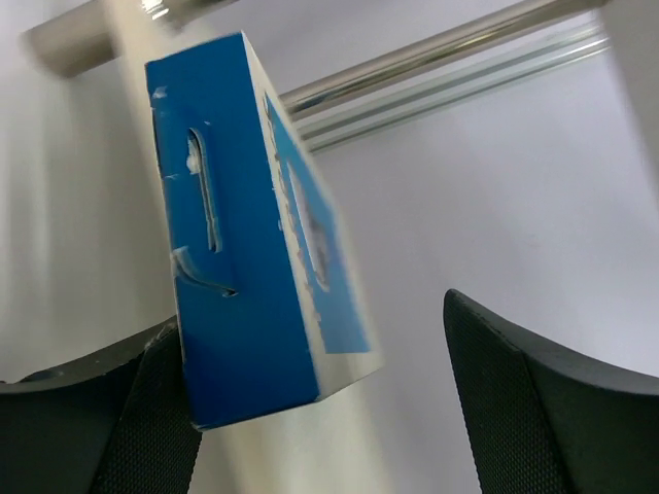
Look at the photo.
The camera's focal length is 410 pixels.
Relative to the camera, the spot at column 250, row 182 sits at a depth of 0.106 m.
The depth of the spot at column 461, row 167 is 0.493 m.
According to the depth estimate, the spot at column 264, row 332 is 0.094 m from the camera.
